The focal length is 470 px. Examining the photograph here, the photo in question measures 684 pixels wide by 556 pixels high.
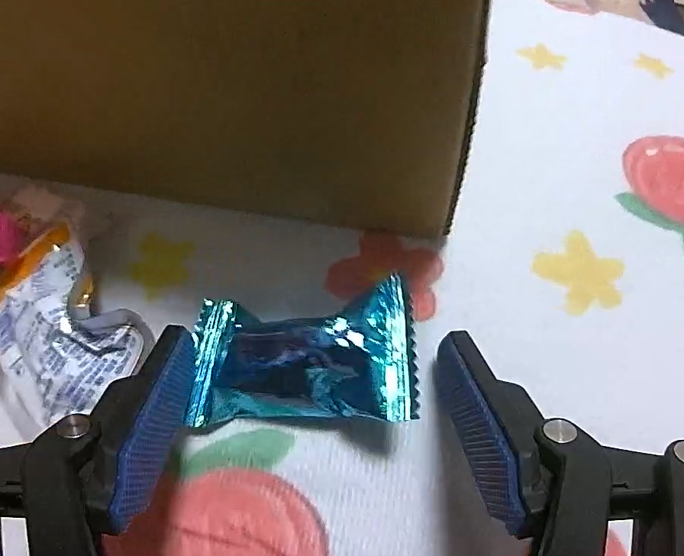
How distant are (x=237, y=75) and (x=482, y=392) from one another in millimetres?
91

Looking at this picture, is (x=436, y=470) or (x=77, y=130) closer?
(x=436, y=470)

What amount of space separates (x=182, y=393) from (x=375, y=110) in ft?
0.27

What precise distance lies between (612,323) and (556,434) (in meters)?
0.07

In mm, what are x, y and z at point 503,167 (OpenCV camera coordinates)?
(61, -40, 165)

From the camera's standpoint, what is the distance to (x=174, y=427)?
99 millimetres

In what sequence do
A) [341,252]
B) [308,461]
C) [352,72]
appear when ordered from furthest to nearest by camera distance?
[341,252], [308,461], [352,72]

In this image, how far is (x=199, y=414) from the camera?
118 millimetres

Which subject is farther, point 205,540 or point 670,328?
point 670,328

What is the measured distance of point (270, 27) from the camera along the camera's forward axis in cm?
9.0

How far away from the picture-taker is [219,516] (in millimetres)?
111

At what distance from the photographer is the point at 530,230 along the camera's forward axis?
15.1cm

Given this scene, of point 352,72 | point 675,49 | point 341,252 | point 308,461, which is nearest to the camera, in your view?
point 352,72

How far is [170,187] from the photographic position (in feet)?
0.51

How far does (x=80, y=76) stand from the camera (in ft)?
0.37

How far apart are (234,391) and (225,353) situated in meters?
0.01

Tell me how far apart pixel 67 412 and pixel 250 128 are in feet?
0.32

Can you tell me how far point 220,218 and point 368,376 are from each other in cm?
8.2

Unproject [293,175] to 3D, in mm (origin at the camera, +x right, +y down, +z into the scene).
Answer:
(-14, -30, 135)

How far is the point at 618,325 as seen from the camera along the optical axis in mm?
131

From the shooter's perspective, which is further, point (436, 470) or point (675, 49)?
point (675, 49)

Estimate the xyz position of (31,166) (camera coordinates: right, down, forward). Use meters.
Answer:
(-0.133, -0.044, 0.166)

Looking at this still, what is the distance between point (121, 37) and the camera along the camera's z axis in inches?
3.82
